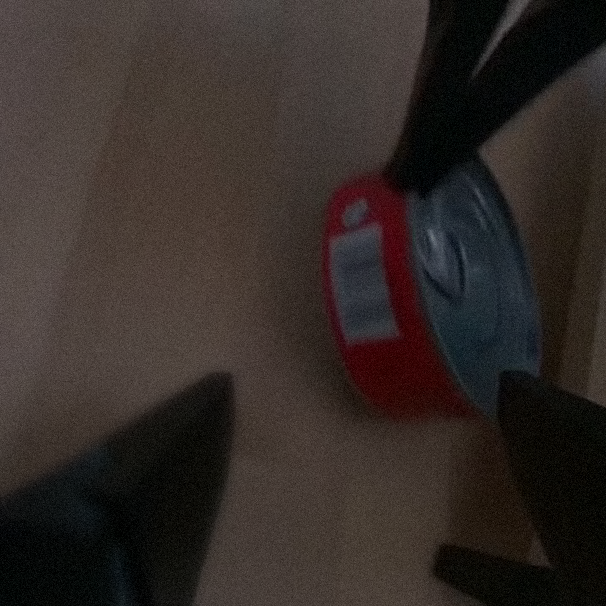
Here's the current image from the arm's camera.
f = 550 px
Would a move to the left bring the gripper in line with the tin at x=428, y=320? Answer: No
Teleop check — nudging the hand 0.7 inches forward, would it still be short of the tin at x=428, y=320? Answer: Yes
